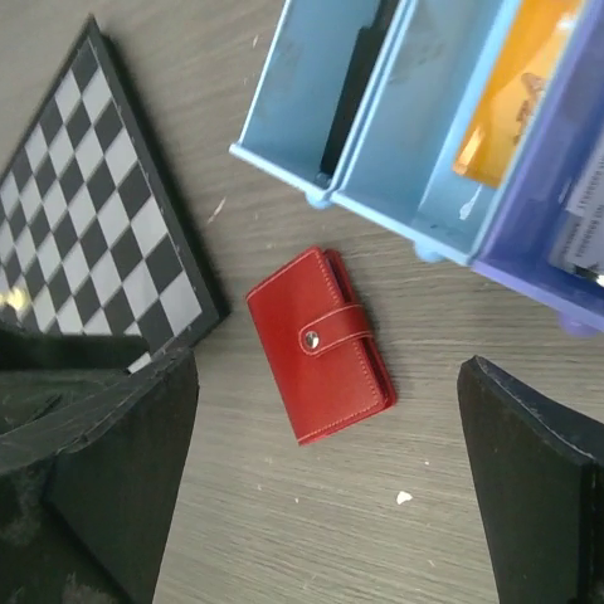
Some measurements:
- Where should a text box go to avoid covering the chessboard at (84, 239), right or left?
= right
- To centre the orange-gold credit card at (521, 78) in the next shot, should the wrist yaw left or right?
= right
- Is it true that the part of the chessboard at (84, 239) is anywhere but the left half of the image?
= no
